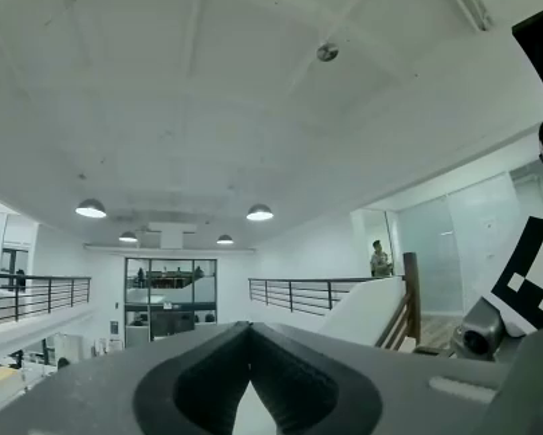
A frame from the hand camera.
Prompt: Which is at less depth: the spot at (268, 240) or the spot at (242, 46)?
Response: The nearer one is the spot at (242, 46).

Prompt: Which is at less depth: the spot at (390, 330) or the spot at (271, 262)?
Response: The nearer one is the spot at (390, 330).

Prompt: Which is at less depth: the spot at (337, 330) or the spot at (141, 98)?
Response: The nearer one is the spot at (337, 330).

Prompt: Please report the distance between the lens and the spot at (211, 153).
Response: Roughly 3.76 m.

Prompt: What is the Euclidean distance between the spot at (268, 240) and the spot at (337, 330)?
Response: My estimate is 4.95 m.

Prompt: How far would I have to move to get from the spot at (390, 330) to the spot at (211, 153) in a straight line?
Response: It comes to 4.01 m.

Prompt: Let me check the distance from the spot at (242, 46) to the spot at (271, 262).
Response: Best guess: 5.70 m.

